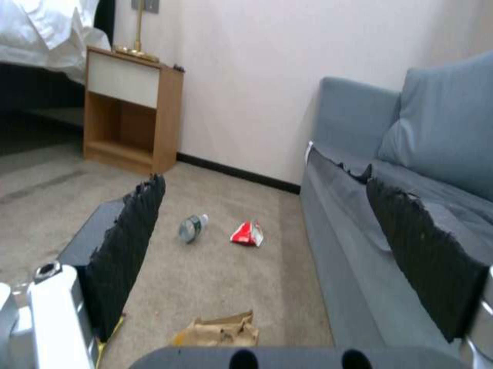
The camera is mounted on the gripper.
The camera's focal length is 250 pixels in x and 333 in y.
- farther one between the bottle and the paper bag: bottle
- the bottle width across (centimeters): 6.7
- range the paper bag to the bottle (centimeters): 38.8
